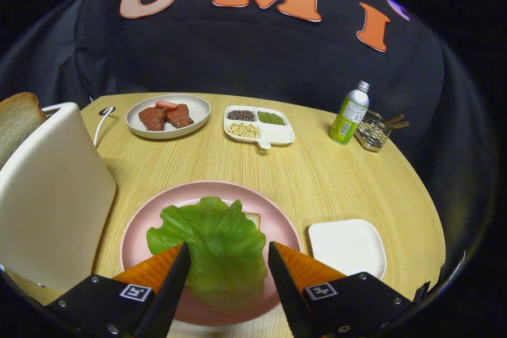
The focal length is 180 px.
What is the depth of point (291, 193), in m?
0.28
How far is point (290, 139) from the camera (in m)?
0.38
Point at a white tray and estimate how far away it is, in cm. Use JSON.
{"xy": [348, 245], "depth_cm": 20.9}
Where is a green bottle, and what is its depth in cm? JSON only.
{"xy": [348, 114], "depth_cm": 36.2}
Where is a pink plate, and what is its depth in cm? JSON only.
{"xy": [135, 237], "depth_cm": 17.7}
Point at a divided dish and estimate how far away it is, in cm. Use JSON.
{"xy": [281, 134], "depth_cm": 38.9}
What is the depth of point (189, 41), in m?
0.48
